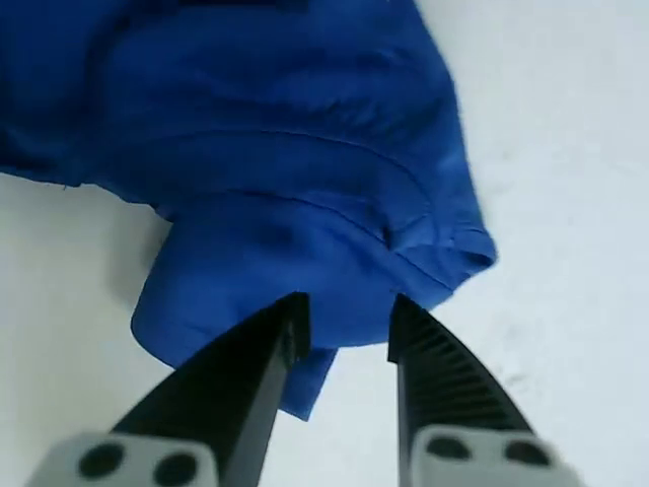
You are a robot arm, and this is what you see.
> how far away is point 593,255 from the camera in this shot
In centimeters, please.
17.6 cm
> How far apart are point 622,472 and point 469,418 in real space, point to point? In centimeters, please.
18.2 cm
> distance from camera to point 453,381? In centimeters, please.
9.5 cm
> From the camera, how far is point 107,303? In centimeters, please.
17.3 cm
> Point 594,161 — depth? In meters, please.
0.166 m
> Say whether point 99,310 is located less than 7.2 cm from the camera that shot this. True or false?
false
